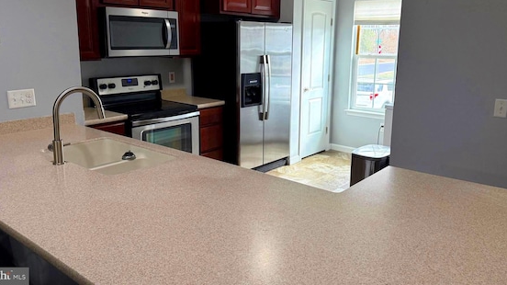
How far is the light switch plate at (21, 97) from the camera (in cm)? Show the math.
Edges: (7, 100), (35, 96)
Real size ≈ 15.7 cm
Apparent size = sqrt((35 - 7)^2 + (100 - 96)^2) = 28 px
Focal length ≈ 400 px
Depth = focal length * real size / apparent size = 400 * 15.7 / 28 = 224.3 cm
